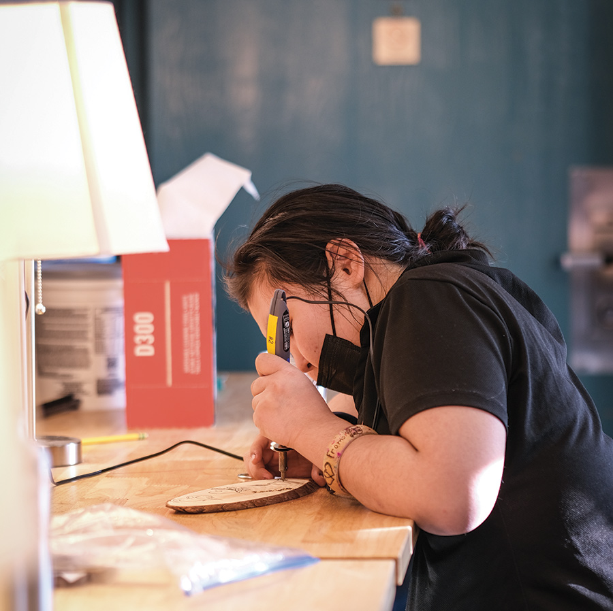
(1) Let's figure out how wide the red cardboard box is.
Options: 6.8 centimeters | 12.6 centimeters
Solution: 12.6 centimeters
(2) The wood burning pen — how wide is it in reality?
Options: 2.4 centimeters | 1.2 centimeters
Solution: 2.4 centimeters
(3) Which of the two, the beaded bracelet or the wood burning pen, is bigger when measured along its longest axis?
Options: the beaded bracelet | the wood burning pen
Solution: the wood burning pen
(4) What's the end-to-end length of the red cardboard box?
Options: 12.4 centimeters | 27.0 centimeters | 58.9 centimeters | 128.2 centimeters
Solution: 27.0 centimeters
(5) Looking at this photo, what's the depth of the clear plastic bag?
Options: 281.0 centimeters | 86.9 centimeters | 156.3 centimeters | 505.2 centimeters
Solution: 86.9 centimeters
